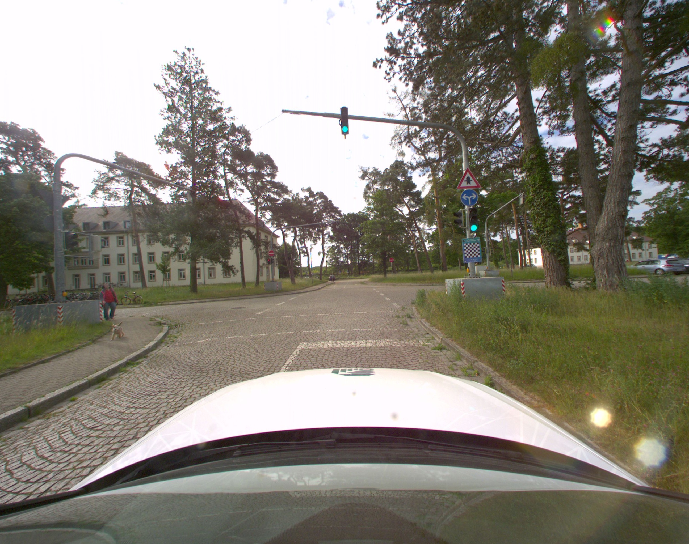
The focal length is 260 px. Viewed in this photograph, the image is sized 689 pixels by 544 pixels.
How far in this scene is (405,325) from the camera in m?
7.55

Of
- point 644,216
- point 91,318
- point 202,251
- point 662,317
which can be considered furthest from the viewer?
point 644,216

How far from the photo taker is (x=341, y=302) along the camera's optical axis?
44.1ft

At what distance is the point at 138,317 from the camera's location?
13.0 meters

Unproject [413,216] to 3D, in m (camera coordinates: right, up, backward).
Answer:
(9.78, 8.12, -39.45)

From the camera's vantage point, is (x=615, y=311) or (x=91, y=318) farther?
(x=91, y=318)

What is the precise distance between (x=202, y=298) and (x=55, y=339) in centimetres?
1517

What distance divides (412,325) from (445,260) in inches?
1415

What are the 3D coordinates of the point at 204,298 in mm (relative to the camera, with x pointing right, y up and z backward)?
(-11874, -2283, -21196)

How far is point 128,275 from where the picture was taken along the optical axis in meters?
50.0

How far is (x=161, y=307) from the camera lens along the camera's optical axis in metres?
17.1

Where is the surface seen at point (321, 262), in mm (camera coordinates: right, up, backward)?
(-5982, 1807, -56044)

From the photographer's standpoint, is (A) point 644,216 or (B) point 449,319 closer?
(B) point 449,319

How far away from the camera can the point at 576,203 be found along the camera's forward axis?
3161 centimetres

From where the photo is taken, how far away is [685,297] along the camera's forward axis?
526 centimetres

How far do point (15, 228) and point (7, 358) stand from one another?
23.8 meters

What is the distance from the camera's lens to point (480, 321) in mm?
5243

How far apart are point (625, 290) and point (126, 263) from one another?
66441mm

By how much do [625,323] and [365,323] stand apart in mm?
5611

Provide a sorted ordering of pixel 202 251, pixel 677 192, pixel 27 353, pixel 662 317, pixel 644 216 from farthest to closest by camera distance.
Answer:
pixel 644 216 > pixel 677 192 > pixel 202 251 > pixel 27 353 > pixel 662 317

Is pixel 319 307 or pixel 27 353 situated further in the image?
pixel 319 307

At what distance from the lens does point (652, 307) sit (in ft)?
18.1

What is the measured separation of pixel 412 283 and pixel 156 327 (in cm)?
2543
